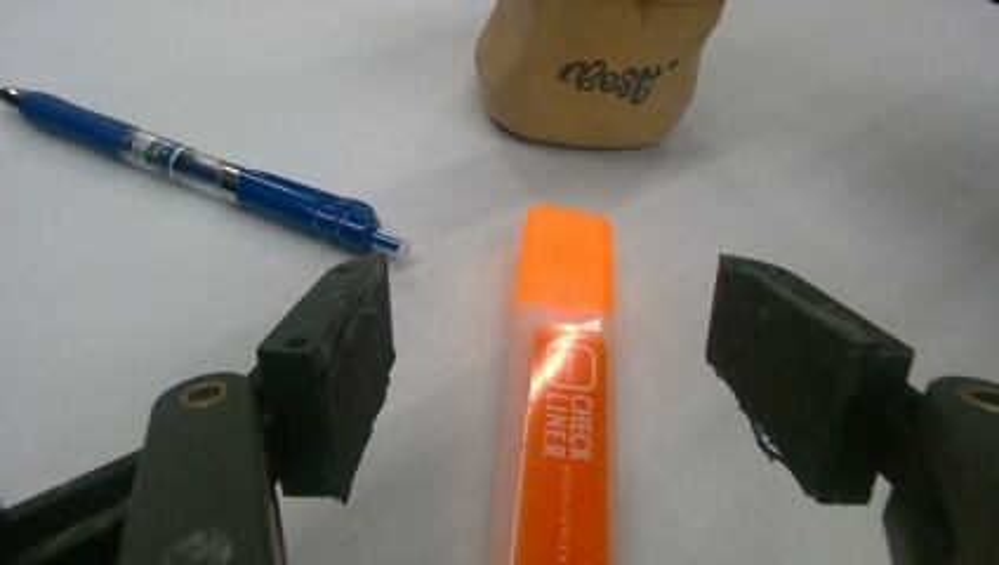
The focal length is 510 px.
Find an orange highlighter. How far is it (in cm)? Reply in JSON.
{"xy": [552, 502], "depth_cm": 10.2}
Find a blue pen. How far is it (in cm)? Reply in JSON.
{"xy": [321, 215], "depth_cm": 15.0}
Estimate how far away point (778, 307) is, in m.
0.080
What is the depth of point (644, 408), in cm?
13.4
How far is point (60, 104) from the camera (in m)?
0.163
